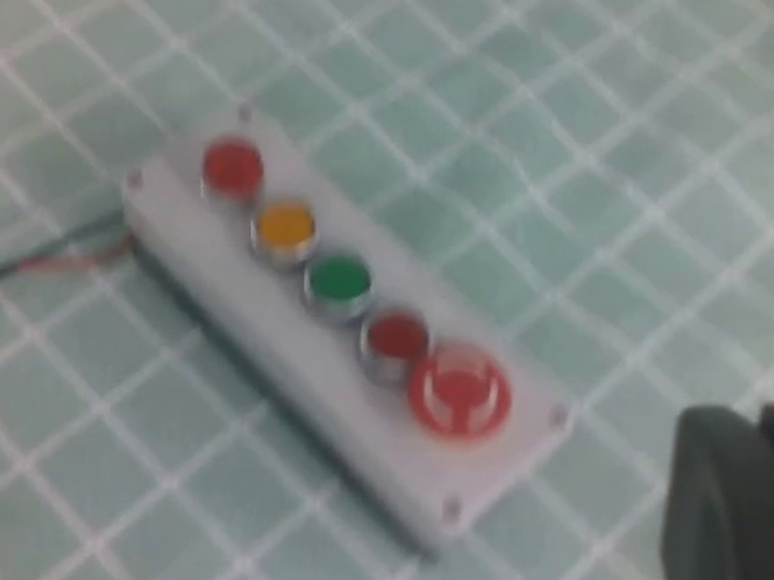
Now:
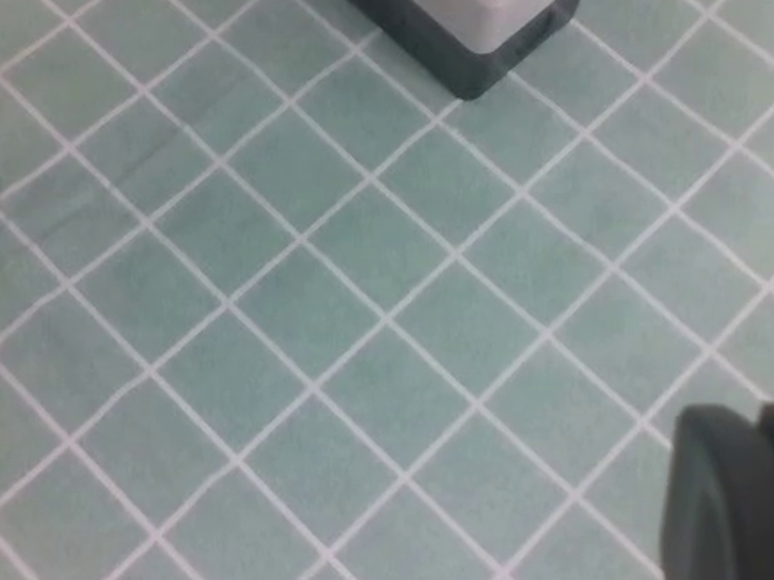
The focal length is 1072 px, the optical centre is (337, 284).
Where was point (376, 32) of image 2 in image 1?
[333, 483]
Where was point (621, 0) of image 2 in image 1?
[577, 458]
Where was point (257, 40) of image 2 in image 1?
[213, 489]
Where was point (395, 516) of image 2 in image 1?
out of view
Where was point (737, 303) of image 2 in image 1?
out of view
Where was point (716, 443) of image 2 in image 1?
on the gripper
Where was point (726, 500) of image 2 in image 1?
on the gripper
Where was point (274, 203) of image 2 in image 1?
out of view
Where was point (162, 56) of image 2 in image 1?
[116, 506]
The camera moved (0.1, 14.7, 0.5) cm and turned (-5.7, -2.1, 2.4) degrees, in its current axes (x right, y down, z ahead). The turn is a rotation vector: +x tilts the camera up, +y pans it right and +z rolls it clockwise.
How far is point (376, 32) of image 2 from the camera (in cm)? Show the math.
Same point in image 1: (333, 483)
Lens distortion: small
Corrected for the turn = (333, 483) rotated by (5.7, 2.1, -2.4) degrees = (378, 374)
Parallax in y = 374 - 32 = 342 px
Pixels from centre = 374 - 284 = 90 px
Depth = (focal length · move down - pixels from centre · move ahead) / parallax = (1072 · 14.7 - 90 · 0.5) / 342 = (15758.4 - 45) / 342 = 15713.4 / 342 = 45.9 cm
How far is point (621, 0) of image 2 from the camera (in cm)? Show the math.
Same point in image 1: (577, 458)
Lens distortion: small
Corrected for the turn = (577, 458) rotated by (5.7, 2.1, -2.4) degrees = (621, 340)
Parallax in y = 340 - 0 = 340 px
Pixels from centre = 340 - 284 = 56 px
Depth = (focal length · move down - pixels from centre · move ahead) / parallax = (1072 · 14.7 - 56 · 0.5) / 340 = (15758.4 - 28) / 340 = 15730.4 / 340 = 46.3 cm
